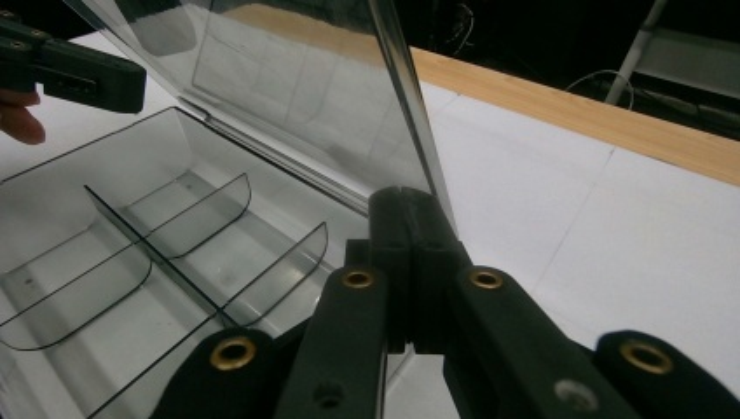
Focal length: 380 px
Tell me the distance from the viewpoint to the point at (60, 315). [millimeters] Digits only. 171
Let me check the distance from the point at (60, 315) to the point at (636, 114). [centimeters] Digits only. 41.9
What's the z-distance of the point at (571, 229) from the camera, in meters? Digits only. 0.204
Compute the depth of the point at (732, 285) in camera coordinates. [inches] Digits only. 7.0
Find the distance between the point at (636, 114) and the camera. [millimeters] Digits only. 322
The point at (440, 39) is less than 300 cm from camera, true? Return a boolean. True
